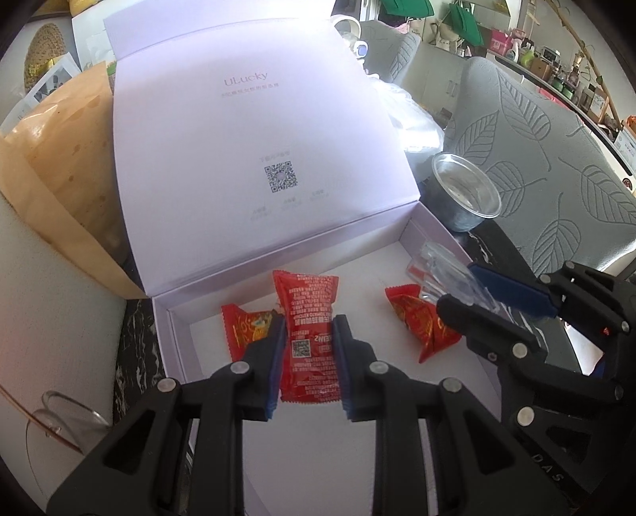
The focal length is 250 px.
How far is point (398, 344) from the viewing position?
0.578 feet

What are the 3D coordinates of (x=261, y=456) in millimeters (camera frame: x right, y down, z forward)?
(-34, 142, 127)

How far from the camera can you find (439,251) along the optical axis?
10.7cm

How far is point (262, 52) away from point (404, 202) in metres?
0.18

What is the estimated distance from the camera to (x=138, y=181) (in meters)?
0.13

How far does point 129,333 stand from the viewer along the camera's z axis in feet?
0.56

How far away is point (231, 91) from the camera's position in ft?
0.47

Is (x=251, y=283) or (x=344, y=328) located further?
(x=251, y=283)

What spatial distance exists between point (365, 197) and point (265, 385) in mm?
144

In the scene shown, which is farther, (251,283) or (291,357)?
(251,283)

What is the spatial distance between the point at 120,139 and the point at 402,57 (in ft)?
1.54

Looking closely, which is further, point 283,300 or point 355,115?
point 355,115

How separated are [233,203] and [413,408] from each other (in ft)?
0.47

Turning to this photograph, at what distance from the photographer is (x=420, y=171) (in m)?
0.23

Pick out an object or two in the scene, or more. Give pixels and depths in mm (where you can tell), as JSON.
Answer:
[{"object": "red snack packet", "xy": [308, 317], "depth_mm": 119}, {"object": "stick", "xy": [33, 418]}, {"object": "box lid", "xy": [254, 158], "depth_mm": 150}, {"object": "open white gift box", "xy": [174, 341], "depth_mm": 138}, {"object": "grey chair", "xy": [557, 167]}]

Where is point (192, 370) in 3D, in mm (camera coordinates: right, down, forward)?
(-82, 80, 143)

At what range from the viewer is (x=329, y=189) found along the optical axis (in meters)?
0.17

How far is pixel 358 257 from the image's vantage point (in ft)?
0.72
